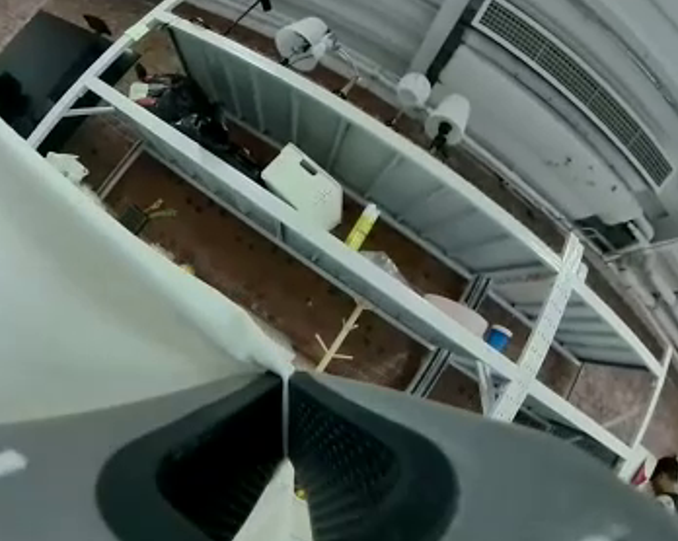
Of the spot at pixel x=189, y=80 and the spot at pixel x=495, y=108, which has the smaller depth?
The spot at pixel x=189, y=80
How far apart are the spot at pixel x=189, y=80 and the spot at pixel x=415, y=362 in real space, point to point? A rough figure will do.
1.7 meters
closest to cam between the spot at pixel x=497, y=407 and the spot at pixel x=415, y=362?
The spot at pixel x=497, y=407
In three-dimensional space, how far apart are the spot at pixel x=281, y=106 and the spot at pixel x=495, y=108? A rough figure will do.
1.1 meters
Find out if the spot at pixel x=544, y=197 is farther than 1 meter from the camera
Return a boolean.
True
Is it the case that the spot at pixel x=339, y=351 is closer to the camera than the spot at pixel x=281, y=106? Return a boolean.
False
